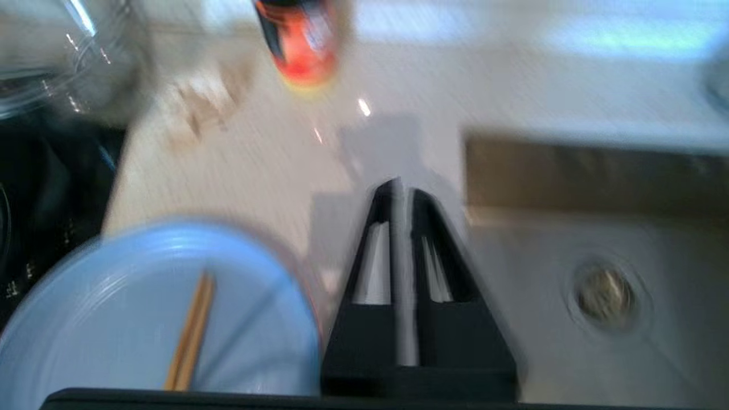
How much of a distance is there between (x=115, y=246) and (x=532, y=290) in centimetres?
48.1

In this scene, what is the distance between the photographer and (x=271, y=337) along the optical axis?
0.861 feet

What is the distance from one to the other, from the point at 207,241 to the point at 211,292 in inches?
1.60

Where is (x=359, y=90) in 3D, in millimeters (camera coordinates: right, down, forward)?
(-6, -113, 351)

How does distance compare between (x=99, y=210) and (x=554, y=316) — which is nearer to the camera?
(x=99, y=210)

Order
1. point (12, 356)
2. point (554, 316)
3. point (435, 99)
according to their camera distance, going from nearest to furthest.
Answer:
1. point (12, 356)
2. point (435, 99)
3. point (554, 316)

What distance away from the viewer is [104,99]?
0.312 metres

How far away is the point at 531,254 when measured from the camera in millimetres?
515

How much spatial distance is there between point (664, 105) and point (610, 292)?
264 mm

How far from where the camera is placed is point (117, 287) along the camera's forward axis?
269 millimetres

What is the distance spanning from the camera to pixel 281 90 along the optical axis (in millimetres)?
347

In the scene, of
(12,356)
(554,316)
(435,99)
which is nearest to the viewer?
(12,356)

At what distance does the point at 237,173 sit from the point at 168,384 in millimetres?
167

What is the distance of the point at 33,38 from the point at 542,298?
0.623 metres

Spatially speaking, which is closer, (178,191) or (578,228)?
(178,191)

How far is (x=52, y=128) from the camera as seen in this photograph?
0.311m

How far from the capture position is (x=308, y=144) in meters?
0.331

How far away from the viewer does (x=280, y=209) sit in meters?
0.310

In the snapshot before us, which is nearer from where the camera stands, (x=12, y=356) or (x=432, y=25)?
(x=12, y=356)

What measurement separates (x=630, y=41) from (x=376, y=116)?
27.6cm

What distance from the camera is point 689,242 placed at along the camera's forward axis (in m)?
0.526

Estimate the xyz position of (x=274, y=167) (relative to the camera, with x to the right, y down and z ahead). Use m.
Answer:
(-0.079, -0.036, 0.322)

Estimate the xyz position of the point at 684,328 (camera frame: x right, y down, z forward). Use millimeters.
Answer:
(428, 160, 492)
